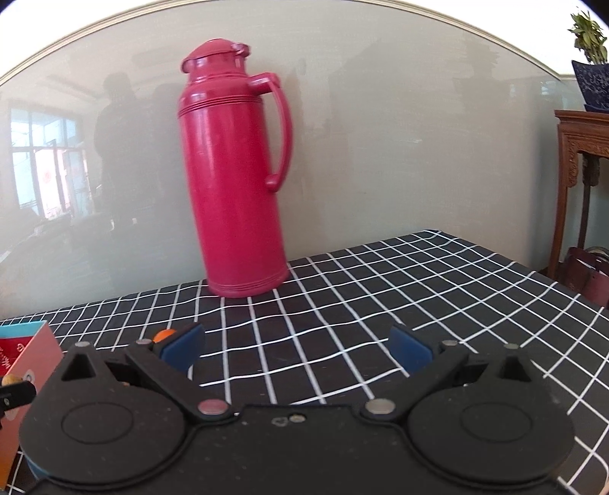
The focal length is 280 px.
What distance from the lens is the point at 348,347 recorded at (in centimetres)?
26.9

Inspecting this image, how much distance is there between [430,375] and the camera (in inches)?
2.63

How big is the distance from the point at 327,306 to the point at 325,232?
0.213 meters

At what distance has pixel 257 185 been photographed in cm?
36.9

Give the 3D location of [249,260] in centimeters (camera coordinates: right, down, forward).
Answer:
(-6.9, 0.3, 39.1)

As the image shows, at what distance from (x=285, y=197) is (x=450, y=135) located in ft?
1.340

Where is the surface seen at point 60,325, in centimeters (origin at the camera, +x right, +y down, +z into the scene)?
(-40.8, 11.4, 34.7)

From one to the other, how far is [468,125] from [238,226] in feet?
1.934

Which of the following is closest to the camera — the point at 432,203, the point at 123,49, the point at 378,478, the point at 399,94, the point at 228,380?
the point at 378,478

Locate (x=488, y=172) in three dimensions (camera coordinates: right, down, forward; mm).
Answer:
(493, -223, 594)

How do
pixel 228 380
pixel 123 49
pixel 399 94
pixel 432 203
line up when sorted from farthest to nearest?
pixel 432 203, pixel 399 94, pixel 123 49, pixel 228 380

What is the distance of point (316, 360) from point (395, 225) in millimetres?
396

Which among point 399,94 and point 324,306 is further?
point 399,94

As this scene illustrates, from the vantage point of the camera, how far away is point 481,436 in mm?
40

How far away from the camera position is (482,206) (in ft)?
2.026

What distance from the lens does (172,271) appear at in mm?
485

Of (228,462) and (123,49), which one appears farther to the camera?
(123,49)

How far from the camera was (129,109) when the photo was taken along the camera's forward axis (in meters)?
0.380

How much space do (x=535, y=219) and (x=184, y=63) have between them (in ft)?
3.447

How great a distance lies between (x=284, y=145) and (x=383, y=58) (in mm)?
337

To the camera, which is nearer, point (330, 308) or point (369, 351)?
point (369, 351)

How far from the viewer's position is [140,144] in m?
0.406

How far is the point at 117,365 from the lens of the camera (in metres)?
0.071
